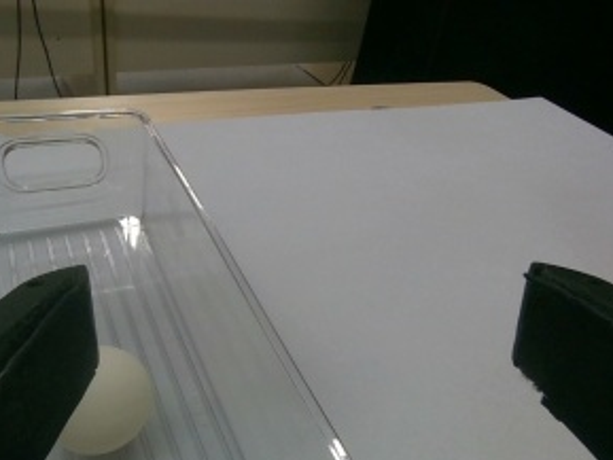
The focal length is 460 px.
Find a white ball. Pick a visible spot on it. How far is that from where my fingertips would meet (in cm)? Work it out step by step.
Where the fingertips would meet: pixel (298, 285), depth ≈ 11.4 cm
White ball: pixel (117, 408), depth ≈ 17.1 cm
Ahead = object depth − fingertip depth = 17.1 − 11.4 = 5.7 cm
Right of the fingertips ≈ -6.2 cm
Down from the fingertips ≈ 5.0 cm
Straight-line distance = √(ahead² + right² + down²) = √(5.7² + (-6.2)² + 5.0²) = 9.8 cm
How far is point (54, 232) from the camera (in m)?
0.277
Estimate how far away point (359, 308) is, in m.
0.273
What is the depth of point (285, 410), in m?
0.159
